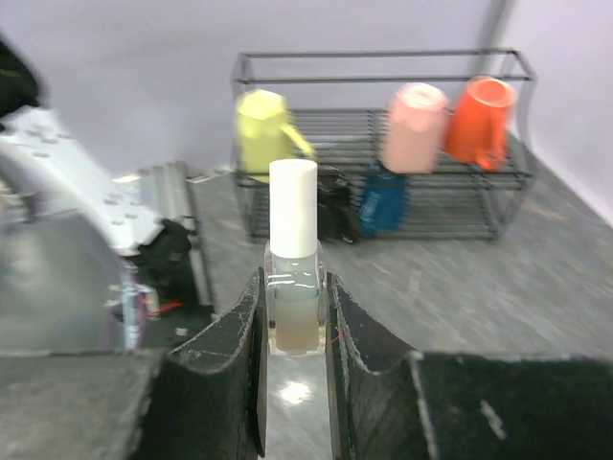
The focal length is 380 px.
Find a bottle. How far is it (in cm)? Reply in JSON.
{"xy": [297, 296], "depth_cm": 12.0}
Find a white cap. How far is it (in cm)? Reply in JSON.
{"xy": [292, 176], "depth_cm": 11.4}
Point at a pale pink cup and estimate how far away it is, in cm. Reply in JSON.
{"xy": [416, 114], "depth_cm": 48.9}
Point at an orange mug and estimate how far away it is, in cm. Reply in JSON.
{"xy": [475, 138], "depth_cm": 53.6}
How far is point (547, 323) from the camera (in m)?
0.559
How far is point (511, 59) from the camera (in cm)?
80.0
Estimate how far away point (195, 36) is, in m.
0.630
